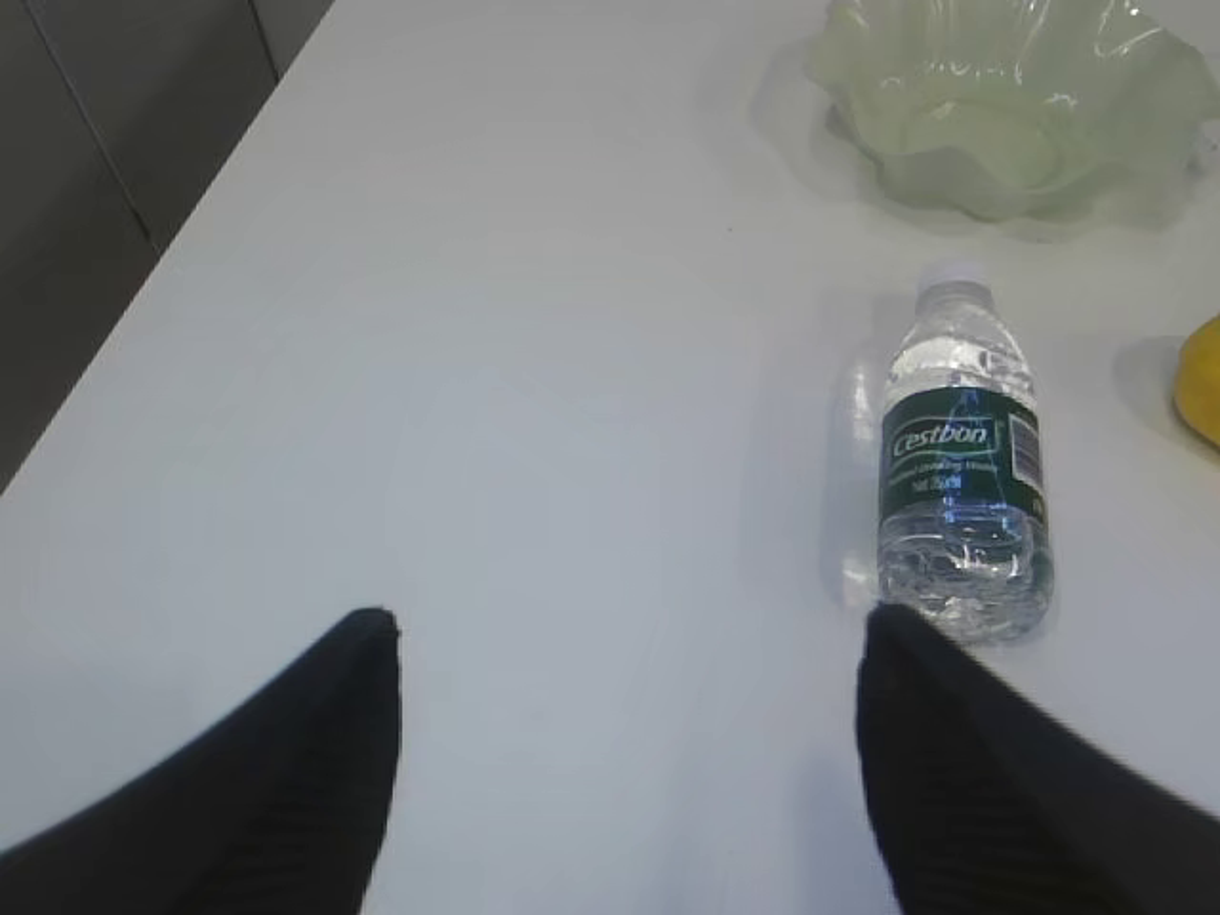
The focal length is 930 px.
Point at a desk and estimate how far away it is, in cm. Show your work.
Location: (517, 382)
Edge pixels: (29, 457), (1207, 457)
Size in the image = 1207 - 29 = 1178 px
True size ≈ 51.8 cm
Depth = focal length × true size / size in the image = 930 × 51.8 / 1178 = 40.9 cm
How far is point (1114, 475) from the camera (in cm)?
41.2
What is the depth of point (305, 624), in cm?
36.6
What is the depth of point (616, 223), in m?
0.515
